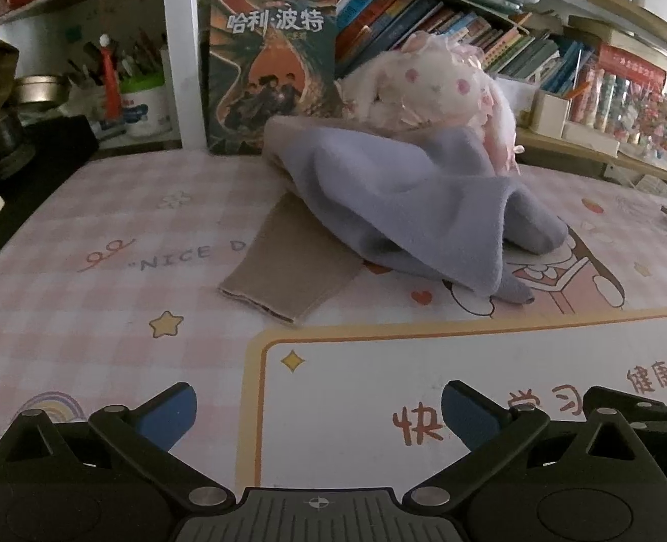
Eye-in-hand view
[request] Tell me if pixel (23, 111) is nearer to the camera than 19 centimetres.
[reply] No.
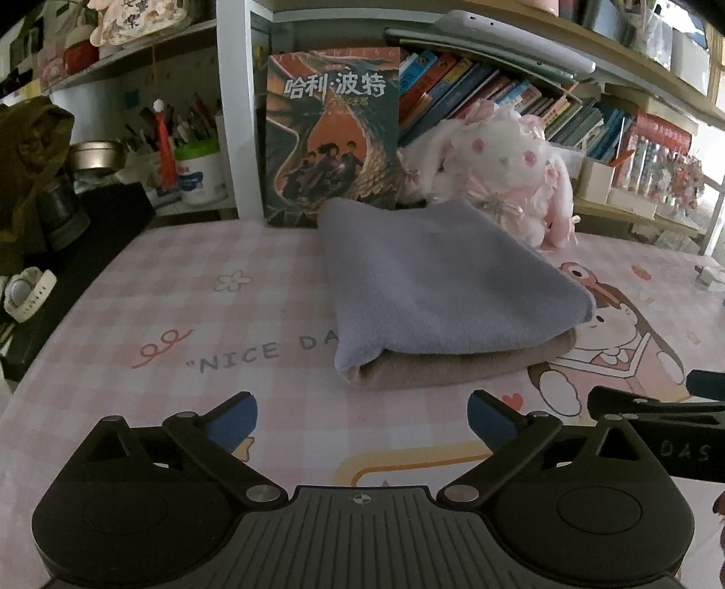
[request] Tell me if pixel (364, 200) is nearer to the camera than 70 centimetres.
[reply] Yes.
